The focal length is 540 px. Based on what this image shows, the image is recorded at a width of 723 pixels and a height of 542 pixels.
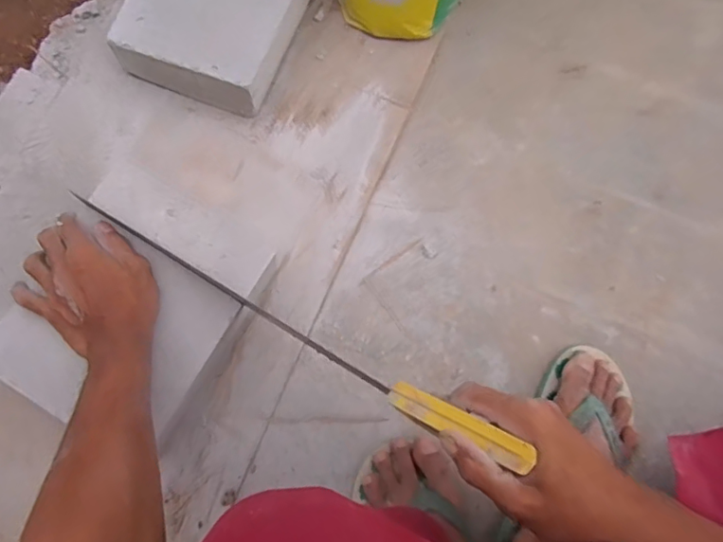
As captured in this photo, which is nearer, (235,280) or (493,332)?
(235,280)

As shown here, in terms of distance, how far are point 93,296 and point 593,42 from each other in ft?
2.143

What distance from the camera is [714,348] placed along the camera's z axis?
2.070 ft

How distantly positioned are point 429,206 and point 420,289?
0.323ft

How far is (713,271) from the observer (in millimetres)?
651

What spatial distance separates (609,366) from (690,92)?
360mm

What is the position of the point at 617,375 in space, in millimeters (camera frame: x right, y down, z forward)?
(265, 109, 607)

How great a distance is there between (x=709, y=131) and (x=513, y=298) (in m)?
0.322

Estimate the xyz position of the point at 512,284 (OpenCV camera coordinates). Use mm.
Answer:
(165, 15, 630)

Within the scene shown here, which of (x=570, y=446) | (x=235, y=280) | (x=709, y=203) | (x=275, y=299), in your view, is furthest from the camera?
(x=709, y=203)

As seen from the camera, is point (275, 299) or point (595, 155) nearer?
point (275, 299)

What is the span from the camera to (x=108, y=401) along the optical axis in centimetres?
37.5

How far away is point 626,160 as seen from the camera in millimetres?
679

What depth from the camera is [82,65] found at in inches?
24.62

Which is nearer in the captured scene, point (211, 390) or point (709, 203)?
point (211, 390)

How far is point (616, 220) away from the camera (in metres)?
0.661

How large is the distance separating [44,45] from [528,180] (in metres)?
0.619

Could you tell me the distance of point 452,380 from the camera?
607mm

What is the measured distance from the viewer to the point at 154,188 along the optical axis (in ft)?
1.736

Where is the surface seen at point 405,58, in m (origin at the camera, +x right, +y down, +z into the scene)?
(0.051, -0.261, 0.667)

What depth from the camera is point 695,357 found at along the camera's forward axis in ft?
2.063

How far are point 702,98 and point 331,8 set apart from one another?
46.6 centimetres

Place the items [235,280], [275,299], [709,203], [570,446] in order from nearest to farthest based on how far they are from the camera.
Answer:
[570,446] < [235,280] < [275,299] < [709,203]
